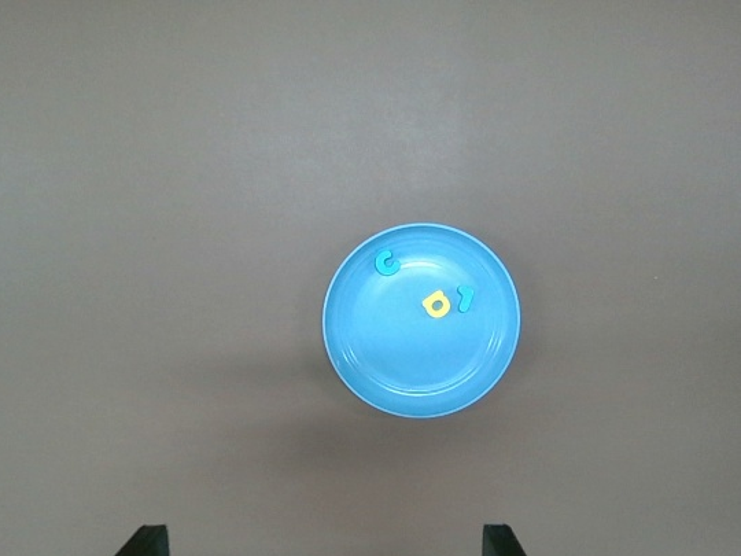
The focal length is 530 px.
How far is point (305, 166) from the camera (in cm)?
52.9
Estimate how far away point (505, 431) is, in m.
0.57
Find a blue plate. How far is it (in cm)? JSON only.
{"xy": [421, 316], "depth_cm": 54.9}
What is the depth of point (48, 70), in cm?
51.7
